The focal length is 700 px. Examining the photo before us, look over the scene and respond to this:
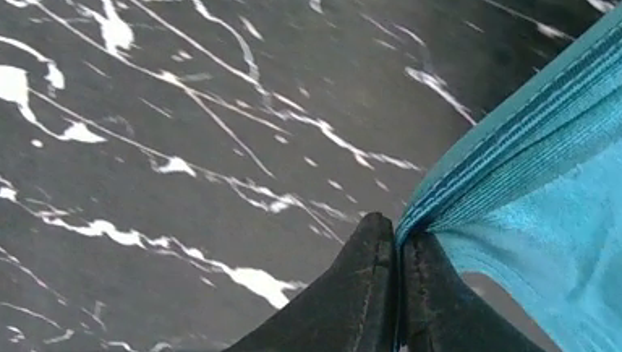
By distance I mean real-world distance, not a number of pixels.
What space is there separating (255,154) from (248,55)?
0.033 meters

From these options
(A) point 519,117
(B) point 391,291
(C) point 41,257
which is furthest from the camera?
(C) point 41,257

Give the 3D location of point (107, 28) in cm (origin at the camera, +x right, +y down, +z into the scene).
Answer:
(-5.9, -4.4, 21.7)

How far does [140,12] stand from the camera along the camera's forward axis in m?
0.210

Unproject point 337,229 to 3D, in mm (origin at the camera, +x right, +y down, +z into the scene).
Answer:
(9, 17, 230)

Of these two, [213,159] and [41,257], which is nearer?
[213,159]

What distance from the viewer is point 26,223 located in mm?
271

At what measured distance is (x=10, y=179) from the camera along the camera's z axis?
10.28 inches

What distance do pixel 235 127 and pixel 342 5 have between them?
0.179ft

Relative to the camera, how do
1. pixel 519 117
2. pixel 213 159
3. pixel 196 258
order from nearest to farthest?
pixel 519 117 → pixel 213 159 → pixel 196 258

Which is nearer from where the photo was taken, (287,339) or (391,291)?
(287,339)

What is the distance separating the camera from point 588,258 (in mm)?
202

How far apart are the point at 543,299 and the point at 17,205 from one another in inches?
7.36

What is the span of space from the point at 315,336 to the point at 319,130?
5.16 inches

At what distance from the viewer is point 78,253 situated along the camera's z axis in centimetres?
27.1

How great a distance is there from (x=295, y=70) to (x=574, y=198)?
8.8cm

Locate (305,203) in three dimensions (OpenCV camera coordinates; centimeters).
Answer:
(-0.1, 0.9, 22.8)

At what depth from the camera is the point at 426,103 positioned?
0.196 metres

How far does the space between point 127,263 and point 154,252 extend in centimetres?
1.4

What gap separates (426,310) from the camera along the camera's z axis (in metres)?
0.093

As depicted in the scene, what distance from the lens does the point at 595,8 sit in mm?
169

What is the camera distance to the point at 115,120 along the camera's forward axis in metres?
0.234

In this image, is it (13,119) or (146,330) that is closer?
(13,119)
